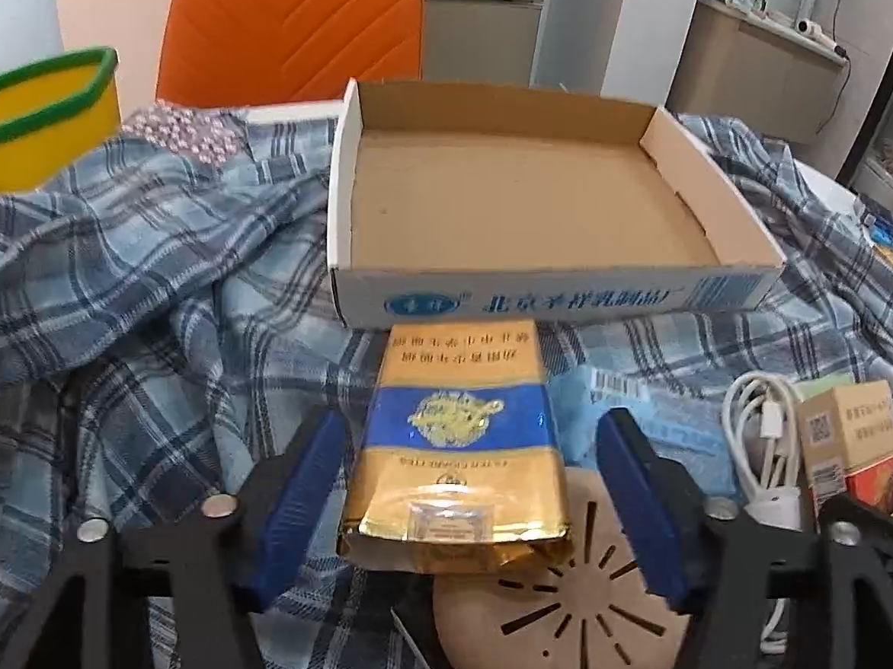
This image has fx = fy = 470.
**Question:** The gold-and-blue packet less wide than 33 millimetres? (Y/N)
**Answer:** N

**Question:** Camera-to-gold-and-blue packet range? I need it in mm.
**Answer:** approximately 108 millimetres

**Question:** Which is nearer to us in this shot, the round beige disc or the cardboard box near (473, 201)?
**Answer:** the round beige disc

